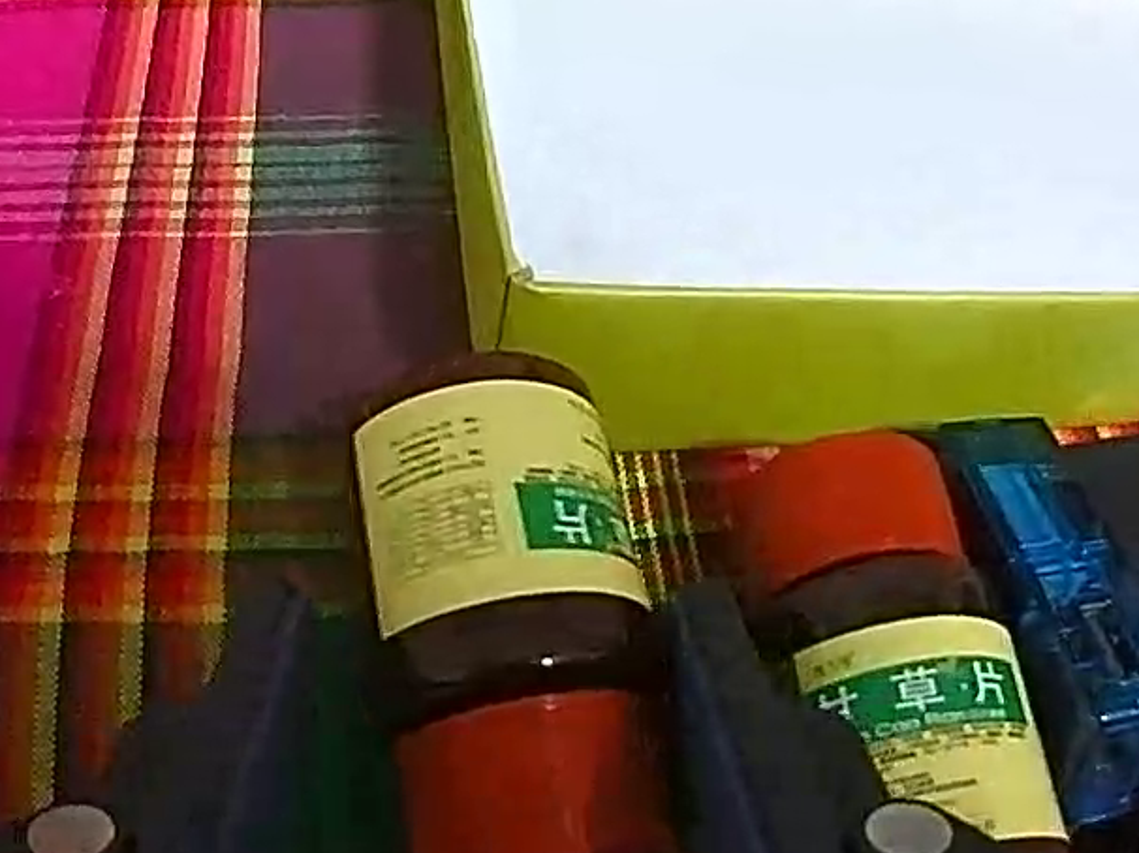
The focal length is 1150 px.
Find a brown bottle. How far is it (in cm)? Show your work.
Position in the image: (515, 622)
Edges: (378, 652), (648, 594)
Size in pixels = √((648 - 378)² + (652 - 594)²) = 276 px
True size ≈ 2.7 cm
Depth = focal length · true size / size in pixels = 1150 · 2.7 / 276 = 11.2 cm
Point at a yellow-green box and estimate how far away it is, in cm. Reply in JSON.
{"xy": [692, 352], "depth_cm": 14.4}
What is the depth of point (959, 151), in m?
0.21
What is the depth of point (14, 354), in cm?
16.0
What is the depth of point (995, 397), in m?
0.16
